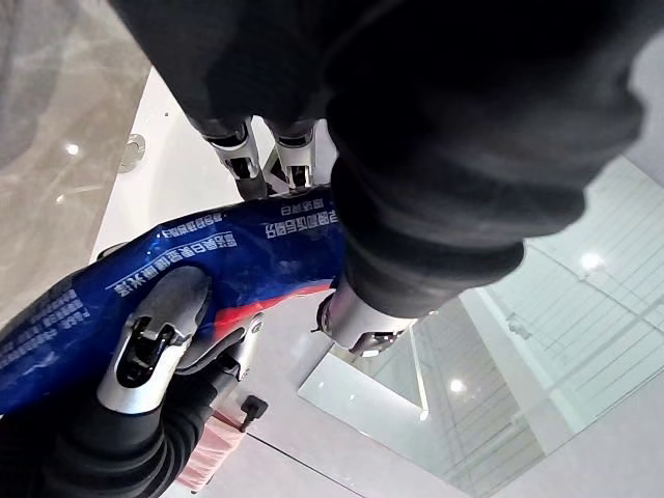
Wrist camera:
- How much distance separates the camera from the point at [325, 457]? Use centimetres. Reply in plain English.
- The point at [325, 457] lies at roughly 84.5 centimetres from the camera.
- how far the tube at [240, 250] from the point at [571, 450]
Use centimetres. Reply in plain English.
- The direct distance between the tube at [240, 250] and the point at [571, 450] works out to 98.8 centimetres.
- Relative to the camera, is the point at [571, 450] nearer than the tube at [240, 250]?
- No.
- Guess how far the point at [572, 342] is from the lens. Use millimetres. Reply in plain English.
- The camera sees the point at [572, 342] at a depth of 683 millimetres.
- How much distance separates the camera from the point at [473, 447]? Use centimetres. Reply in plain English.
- Along the camera's viewing axis, the point at [473, 447] is 80.4 centimetres out.
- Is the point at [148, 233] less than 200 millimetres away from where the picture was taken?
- Yes.
